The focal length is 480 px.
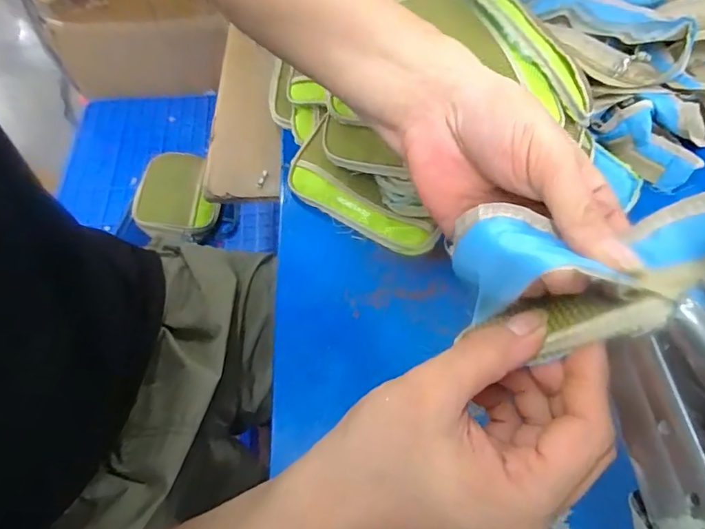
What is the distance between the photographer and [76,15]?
1077mm

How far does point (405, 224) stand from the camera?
530mm

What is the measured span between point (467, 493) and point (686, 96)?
611 mm

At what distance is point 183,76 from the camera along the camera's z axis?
1141 mm

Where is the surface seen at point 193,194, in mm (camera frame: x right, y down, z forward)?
(-313, -139, 984)

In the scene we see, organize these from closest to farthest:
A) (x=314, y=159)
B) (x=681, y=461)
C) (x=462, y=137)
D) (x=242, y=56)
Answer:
(x=681, y=461) → (x=462, y=137) → (x=314, y=159) → (x=242, y=56)

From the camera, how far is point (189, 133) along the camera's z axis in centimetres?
110.1

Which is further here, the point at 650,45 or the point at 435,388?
the point at 650,45

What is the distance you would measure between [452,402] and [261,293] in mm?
367

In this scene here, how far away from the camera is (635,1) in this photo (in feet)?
1.889

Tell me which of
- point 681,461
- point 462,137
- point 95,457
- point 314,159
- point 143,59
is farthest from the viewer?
point 143,59

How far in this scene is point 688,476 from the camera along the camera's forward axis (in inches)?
6.47

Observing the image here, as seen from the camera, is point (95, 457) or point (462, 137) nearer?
point (462, 137)

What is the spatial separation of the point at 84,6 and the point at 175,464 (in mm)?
1032

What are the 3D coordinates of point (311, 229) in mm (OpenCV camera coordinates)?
(-45, -39, 546)

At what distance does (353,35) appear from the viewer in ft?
0.878

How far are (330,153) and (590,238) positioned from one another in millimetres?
372

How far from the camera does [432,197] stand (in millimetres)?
255

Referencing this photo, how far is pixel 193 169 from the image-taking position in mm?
996

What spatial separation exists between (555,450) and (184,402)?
1.172 feet

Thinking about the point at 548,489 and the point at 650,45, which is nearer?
the point at 548,489

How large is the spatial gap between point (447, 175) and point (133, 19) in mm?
1069

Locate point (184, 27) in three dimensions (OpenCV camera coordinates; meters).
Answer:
(-0.354, -0.504, 1.056)
